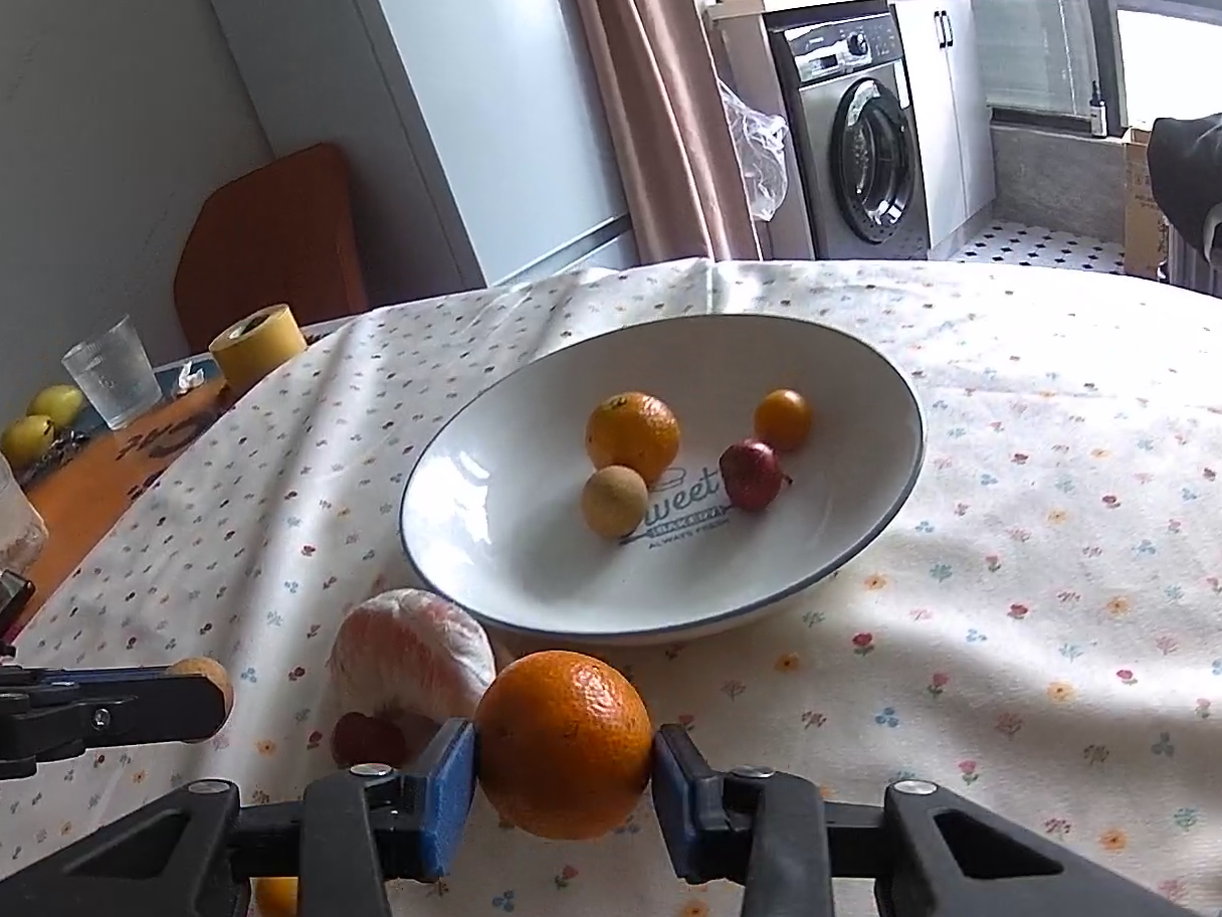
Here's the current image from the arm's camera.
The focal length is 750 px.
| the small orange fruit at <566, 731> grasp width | 30 mm |
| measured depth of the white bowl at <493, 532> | 315 mm |
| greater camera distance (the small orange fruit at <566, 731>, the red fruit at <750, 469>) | the red fruit |
